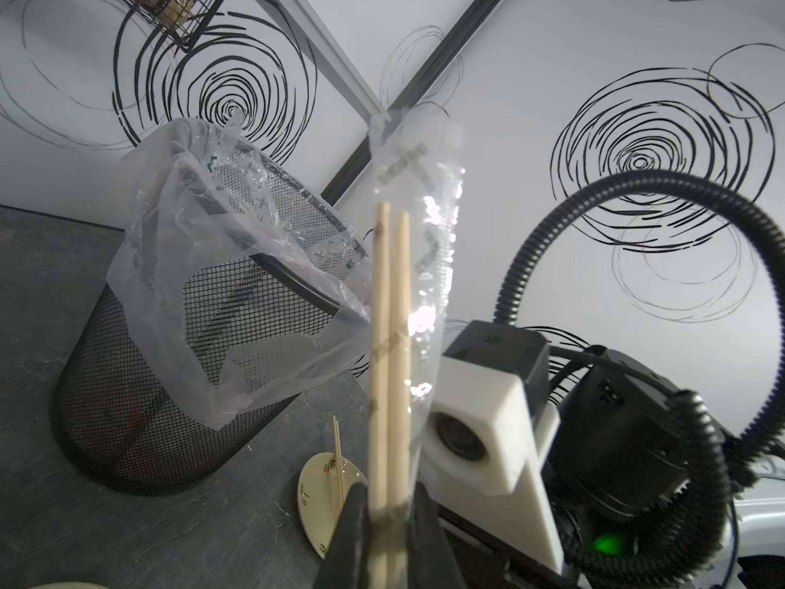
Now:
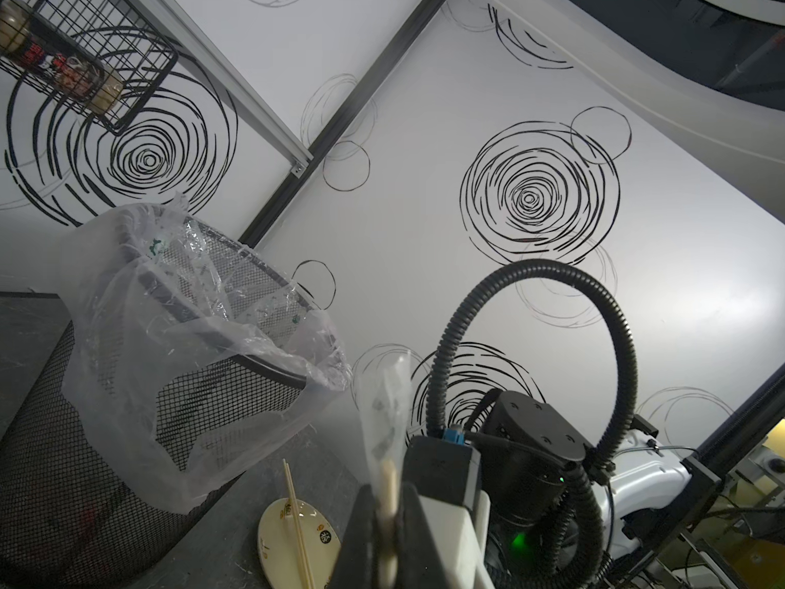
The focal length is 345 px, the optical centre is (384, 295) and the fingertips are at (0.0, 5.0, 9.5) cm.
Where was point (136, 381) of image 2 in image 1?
[169, 278]
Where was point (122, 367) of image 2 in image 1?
[158, 262]
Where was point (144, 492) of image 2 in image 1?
[178, 398]
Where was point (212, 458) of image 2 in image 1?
[244, 377]
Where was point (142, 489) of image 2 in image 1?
[176, 394]
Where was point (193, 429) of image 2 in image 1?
[226, 342]
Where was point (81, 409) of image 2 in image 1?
[125, 303]
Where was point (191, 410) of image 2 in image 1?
[223, 321]
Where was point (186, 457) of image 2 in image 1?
[219, 371]
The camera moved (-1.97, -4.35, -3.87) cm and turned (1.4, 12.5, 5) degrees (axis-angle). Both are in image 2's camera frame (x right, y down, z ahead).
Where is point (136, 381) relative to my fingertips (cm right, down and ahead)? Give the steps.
Same point in image 1: (169, 278)
Lens distortion: small
With the camera's turn undone = (169, 278) rotated by (-1.4, -12.5, -5) degrees = (45, 310)
Parallax in x = 45 - 136 = -91 px
Pixels from centre = 45 - 384 = -339 px
Depth = (focal length * move right - pixels from centre * move ahead) / parallax = (345 * (-1.97) - (-339) * (-3.87)) / (-91) = (-679.65 - 1311.93) / (-91) = -1991.58 / (-91) = 21.9 cm
Right of the camera ~ -15.8 cm
Down from the camera ~ 5.1 cm
From the fingertips = (right, down, depth) - fingertips = (-15.8, 5.1, 21.9) - (0.0, 5.0, 9.5) = (-15.8, 0.1, 12.4) cm
Between the fingers? no
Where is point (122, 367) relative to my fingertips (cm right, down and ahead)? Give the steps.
Same point in image 1: (158, 262)
Lens distortion: small
With the camera's turn undone = (158, 262) rotated by (-1.4, -12.5, -5) degrees = (28, 292)
Parallax in x = 28 - 122 = -94 px
Pixels from centre = 28 - 384 = -356 px
Depth = (focal length * move right - pixels from centre * move ahead) / parallax = (345 * (-1.97) - (-356) * (-3.87)) / (-94) = (-679.65 - 1377.72) / (-94) = -2057.37 / (-94) = 21.9 cm
Right of the camera ~ -16.7 cm
Down from the camera ~ 4.3 cm
From the fingertips = (right, down, depth) - fingertips = (-16.7, 4.3, 21.9) - (0.0, 5.0, 9.5) = (-16.7, -0.7, 12.4) cm
Between the fingers? no
